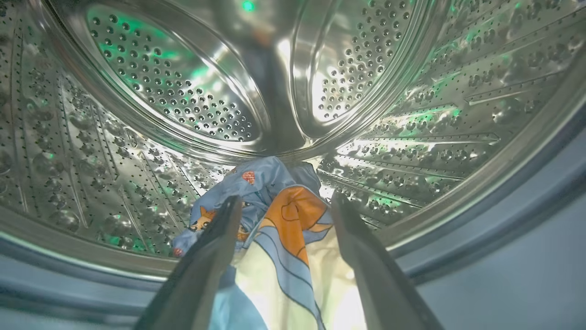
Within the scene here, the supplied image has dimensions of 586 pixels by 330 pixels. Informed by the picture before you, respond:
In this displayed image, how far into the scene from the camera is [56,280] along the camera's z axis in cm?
13.1
